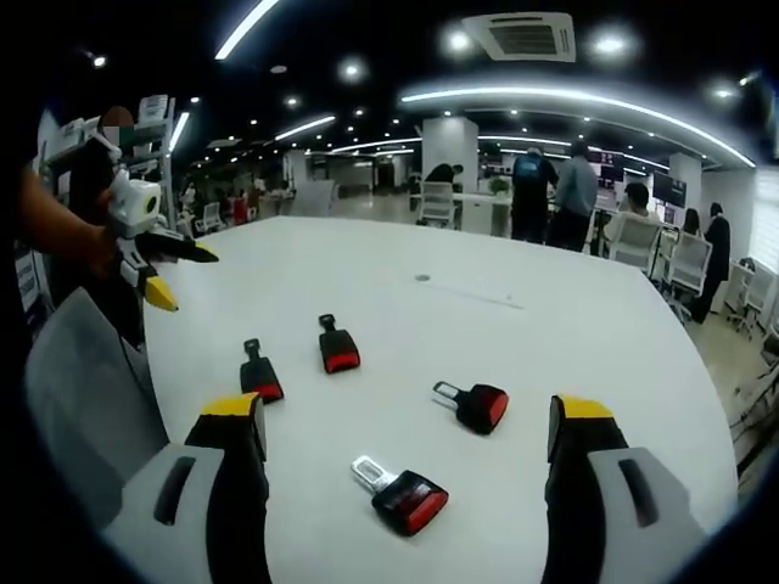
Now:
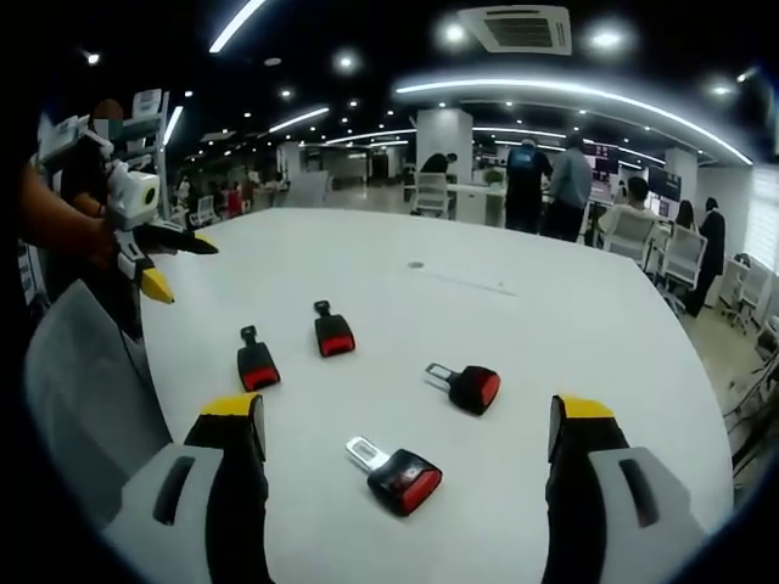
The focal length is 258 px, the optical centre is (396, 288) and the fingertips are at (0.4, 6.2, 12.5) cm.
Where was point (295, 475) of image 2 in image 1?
[299, 490]
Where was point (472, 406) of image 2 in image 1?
[480, 426]
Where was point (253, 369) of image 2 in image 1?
[256, 385]
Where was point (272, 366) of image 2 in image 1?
[275, 382]
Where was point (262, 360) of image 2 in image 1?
[265, 376]
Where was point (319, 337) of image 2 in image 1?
[324, 353]
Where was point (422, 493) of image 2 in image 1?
[429, 513]
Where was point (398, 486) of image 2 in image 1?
[404, 507]
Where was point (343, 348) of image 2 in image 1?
[348, 365]
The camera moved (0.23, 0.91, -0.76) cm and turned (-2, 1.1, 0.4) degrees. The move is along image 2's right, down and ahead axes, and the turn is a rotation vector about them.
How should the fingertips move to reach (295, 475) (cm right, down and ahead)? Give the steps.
Match in image 1: (299, 490)
Lens distortion: too large to triangulate
Depth ≈ 18.5 cm
Right of the camera ≈ -9.7 cm
Down from the camera ≈ 17.9 cm
Offset = (right, down, depth) - fingertips = (-9.7, 17.9, 18.5) - (0.4, 6.2, 12.5) = (-10.1, 11.7, 6.0) cm
If I closed now, would that point be between the fingertips? no
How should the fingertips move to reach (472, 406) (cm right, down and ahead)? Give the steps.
Match in image 1: (480, 426)
Lens distortion: too large to triangulate
Depth ≈ 25.9 cm
Right of the camera ≈ 8.6 cm
Down from the camera ≈ 13.3 cm
Offset = (right, down, depth) - fingertips = (8.6, 13.3, 25.9) - (0.4, 6.2, 12.5) = (8.2, 7.1, 13.4) cm
If I closed now, would that point be between the fingertips? no
